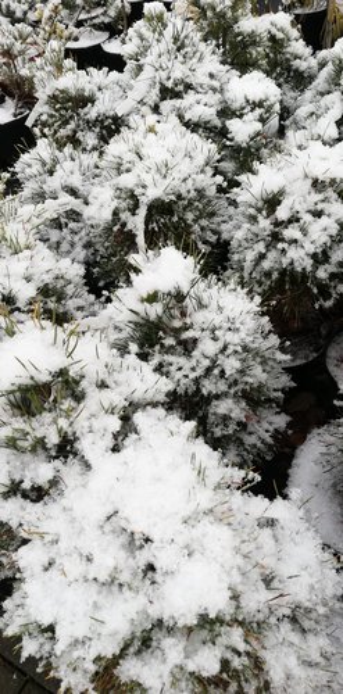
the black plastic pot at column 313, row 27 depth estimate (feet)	7
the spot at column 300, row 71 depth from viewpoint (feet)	5
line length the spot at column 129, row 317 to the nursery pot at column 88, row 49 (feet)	5
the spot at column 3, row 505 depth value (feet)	4
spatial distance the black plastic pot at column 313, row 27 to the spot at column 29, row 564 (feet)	6
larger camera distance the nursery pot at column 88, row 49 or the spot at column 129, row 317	nursery pot at column 88, row 49
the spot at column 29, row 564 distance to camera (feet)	3
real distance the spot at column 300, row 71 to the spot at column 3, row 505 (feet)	4
